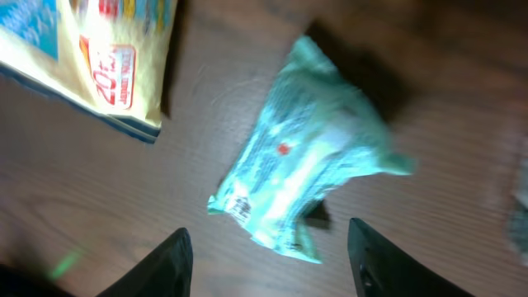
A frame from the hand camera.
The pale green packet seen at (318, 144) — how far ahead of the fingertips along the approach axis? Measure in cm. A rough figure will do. 4 cm along the approach axis.
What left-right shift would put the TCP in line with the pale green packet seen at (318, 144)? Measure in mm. It's 25 mm to the right.
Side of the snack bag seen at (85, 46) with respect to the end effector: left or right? Left, I think.
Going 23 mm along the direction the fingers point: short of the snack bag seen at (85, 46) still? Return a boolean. true
